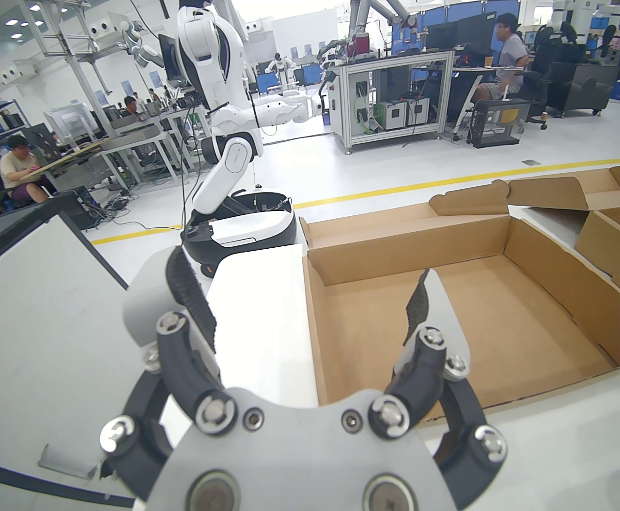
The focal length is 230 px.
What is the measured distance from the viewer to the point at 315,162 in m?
2.815

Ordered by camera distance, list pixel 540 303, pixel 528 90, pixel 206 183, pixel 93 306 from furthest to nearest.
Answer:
1. pixel 528 90
2. pixel 206 183
3. pixel 93 306
4. pixel 540 303

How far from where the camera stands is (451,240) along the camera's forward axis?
34.7 centimetres

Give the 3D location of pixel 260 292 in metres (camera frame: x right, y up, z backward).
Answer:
(-0.070, -0.058, -0.392)

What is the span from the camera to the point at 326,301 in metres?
0.339

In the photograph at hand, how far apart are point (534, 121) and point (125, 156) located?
5.549m

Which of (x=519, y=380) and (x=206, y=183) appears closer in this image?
(x=519, y=380)

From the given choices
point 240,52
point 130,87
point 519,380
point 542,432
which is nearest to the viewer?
point 542,432

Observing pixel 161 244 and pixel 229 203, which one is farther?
pixel 161 244

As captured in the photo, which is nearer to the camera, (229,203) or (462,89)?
(229,203)

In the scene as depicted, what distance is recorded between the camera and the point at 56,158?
267.6 cm

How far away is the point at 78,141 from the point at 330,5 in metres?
4.708

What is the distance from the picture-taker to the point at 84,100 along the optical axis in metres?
3.396

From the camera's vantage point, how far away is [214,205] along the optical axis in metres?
1.376

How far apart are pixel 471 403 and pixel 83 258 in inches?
23.33

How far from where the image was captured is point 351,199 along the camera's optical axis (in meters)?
2.037

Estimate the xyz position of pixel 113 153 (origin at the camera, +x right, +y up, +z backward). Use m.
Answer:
(-2.703, 1.510, -3.168)

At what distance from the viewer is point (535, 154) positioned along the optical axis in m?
2.142

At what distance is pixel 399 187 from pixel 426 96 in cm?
175.8

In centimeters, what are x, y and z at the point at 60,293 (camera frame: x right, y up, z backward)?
(-38.9, -5.6, -34.9)

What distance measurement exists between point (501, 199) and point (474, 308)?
19.1 cm

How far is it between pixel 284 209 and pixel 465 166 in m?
1.891

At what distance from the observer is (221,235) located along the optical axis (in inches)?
52.29
